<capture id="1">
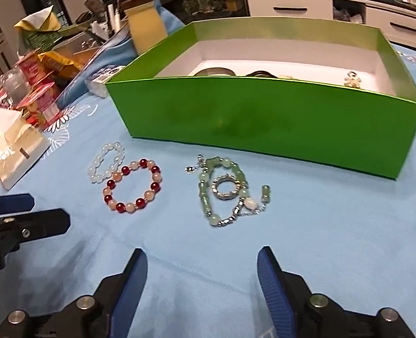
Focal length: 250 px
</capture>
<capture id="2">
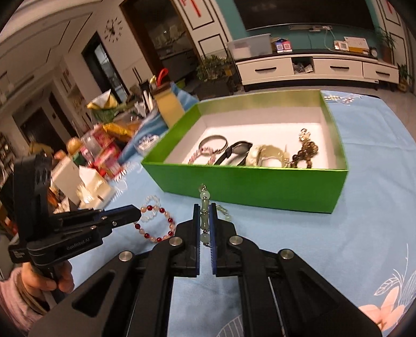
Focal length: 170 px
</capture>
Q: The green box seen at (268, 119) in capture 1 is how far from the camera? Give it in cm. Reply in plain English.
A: Depth: 18.5 centimeters.
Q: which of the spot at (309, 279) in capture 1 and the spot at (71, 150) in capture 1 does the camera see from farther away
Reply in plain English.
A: Probably the spot at (71, 150) in capture 1.
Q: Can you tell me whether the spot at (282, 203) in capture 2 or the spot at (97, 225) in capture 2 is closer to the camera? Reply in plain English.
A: The spot at (97, 225) in capture 2 is closest.
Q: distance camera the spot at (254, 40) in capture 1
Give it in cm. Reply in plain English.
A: Looks like 33.1 centimeters.
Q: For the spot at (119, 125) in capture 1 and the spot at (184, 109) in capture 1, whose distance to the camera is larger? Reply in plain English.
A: Farther: the spot at (119, 125) in capture 1
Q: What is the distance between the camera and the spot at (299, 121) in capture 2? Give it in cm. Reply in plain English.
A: It's about 28.8 centimeters away.
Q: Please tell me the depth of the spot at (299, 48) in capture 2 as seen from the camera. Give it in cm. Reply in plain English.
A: Maybe 130.4 centimeters.
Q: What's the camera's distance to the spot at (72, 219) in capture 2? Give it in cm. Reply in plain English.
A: 14.1 centimeters from the camera.
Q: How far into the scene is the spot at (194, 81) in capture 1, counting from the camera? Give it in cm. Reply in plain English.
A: It's roughly 18.7 centimeters from the lens.
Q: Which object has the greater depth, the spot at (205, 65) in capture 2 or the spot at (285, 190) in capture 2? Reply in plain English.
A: I think the spot at (205, 65) in capture 2.
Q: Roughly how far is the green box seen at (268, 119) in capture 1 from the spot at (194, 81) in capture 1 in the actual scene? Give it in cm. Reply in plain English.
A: Roughly 6.5 centimeters.
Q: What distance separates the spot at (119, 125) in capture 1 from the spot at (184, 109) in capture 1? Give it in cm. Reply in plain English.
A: My estimate is 12.9 centimeters.
